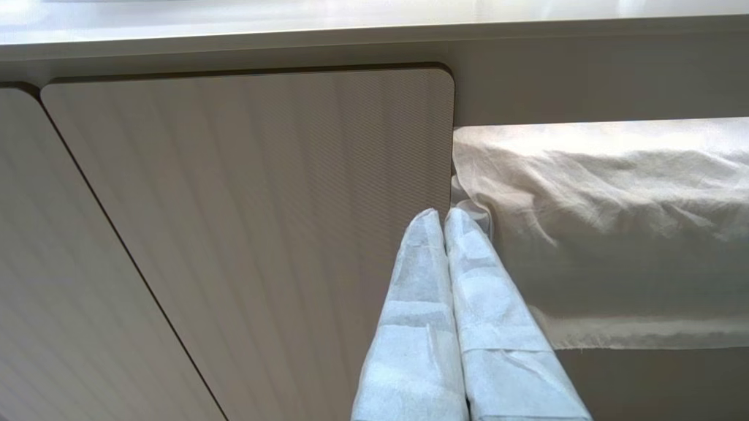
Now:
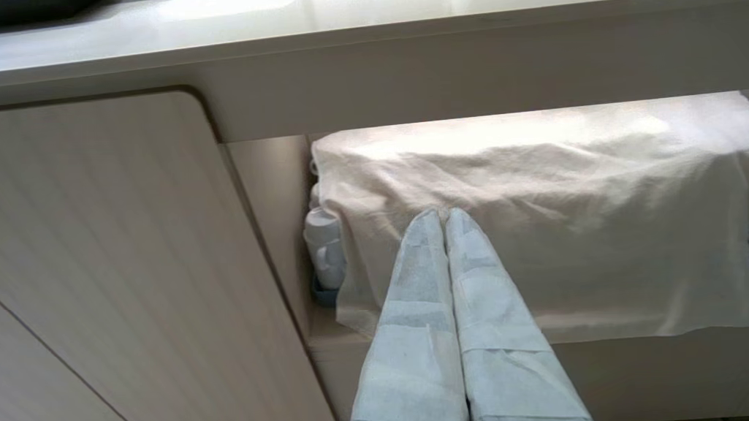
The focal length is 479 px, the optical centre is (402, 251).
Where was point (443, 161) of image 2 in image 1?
[590, 161]
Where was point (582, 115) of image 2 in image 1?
[719, 125]
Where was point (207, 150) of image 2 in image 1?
[439, 132]
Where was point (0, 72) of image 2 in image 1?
[255, 35]
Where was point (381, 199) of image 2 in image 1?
[528, 196]
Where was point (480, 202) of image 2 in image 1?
[630, 204]
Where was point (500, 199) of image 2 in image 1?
[650, 203]
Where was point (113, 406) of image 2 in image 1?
[215, 396]
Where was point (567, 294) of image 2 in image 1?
[702, 301]
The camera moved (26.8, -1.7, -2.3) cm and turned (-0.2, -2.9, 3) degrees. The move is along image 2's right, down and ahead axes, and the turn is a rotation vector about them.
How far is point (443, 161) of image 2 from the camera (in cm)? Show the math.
In image 1: (590, 161)
Lens distortion: small
Corrected for the turn = (590, 161) rotated by (0.2, 2.9, -3) degrees = (614, 147)
Shift in x = 614 − 443 = 171 px
Pixels from centre = 614 − 402 = 212 px
Depth = (focal length × move right − pixels from centre × move ahead) / shift = (479 × 26.8 − 212 × (-2.3)) / 171 = (12837.2 − (-487.6)) / 171 = 13324.8 / 171 = 77.9 cm
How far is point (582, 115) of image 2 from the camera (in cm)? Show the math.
In image 1: (719, 125)
Lens distortion: small
Corrected for the turn = (719, 125) rotated by (0.2, 2.9, -3) degrees = (748, 101)
Shift in x = 748 − 582 = 166 px
Pixels from centre = 748 − 402 = 346 px
Depth = (focal length × move right − pixels from centre × move ahead) / shift = (479 × 26.8 − 346 × (-2.3)) / 166 = (12837.2 − (-795.8)) / 166 = 13633 / 166 = 82.1 cm
